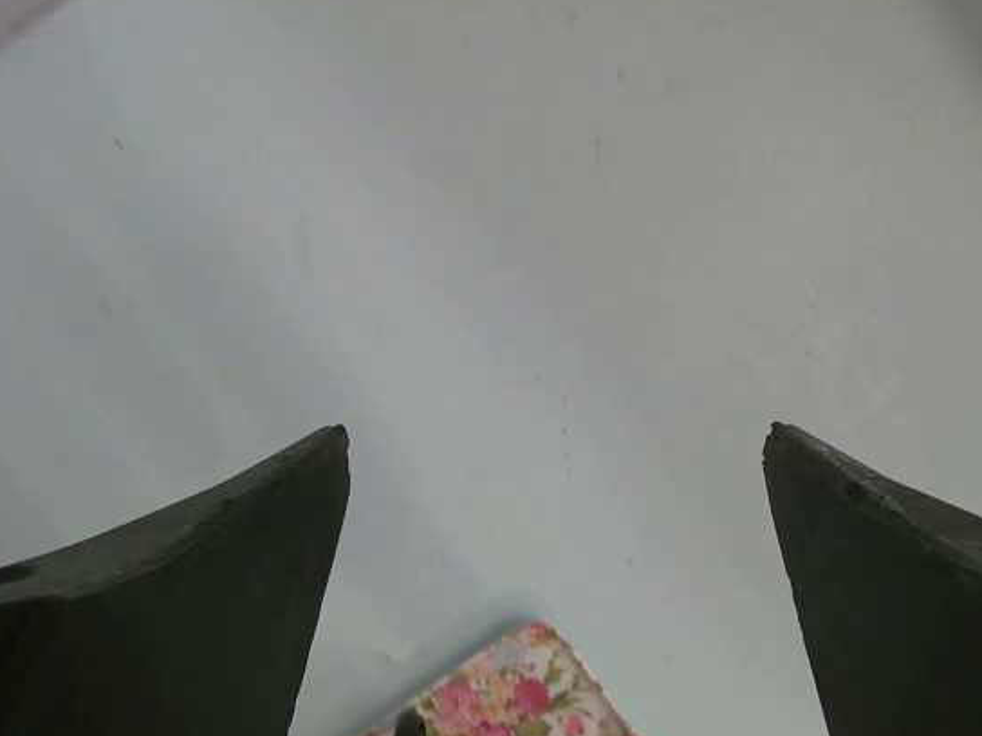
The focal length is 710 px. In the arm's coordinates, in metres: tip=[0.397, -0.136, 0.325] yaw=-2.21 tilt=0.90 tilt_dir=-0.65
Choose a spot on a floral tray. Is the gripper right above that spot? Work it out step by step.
Floral tray: at (529, 717)
Going straight down, the gripper lands at: (561, 394)
Offset right in the picture ≈ -0.024 m
Offset up in the picture ≈ -0.213 m
Picture right, in the arm's axes = (cos(yaw), sin(yaw)) = (cos(-2.21), sin(-2.21)) = (-0.597, -0.803)
Picture up, in the arm's axes = (-sin(yaw), cos(yaw)) = (0.803, -0.597)
Move = offset right × picture right + offset up × picture up = -0.024 × (-0.597, -0.803) + (-0.213) × (0.803, -0.597) = (-0.157, 0.146) m
Target = tip + move = (0.397, -0.136) + (-0.157, 0.146) = (0.240, 0.010) m
Length of the move = √((-0.157)² + 0.146²) = 0.214 m
Lined up (within 0.02 m)? 0.214 ≥ 0.02, so no
